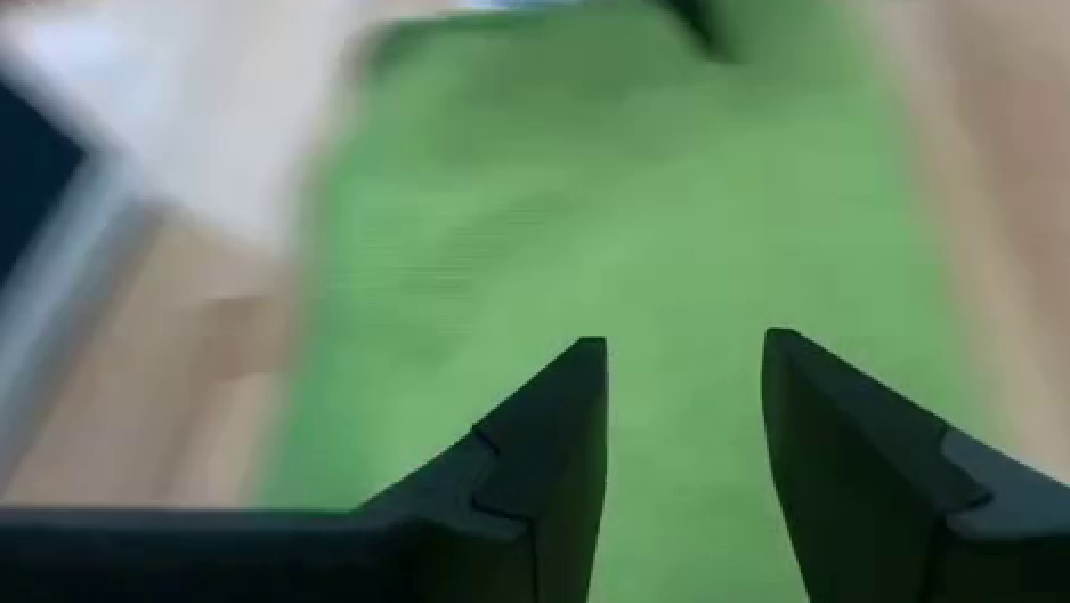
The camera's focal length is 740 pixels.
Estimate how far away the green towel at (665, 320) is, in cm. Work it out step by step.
Actual size ≈ 18.2 cm
Edge pixels: (289, 410), (940, 256)
Size in pixels = √((940 − 289)² + (410 − 256)²) = 669 px
Depth = focal length × actual size / size in pixels = 740 × 18.2 / 669 = 20.1 cm
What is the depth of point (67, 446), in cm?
24.5
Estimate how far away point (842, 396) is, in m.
0.08
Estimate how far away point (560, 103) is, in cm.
23.9
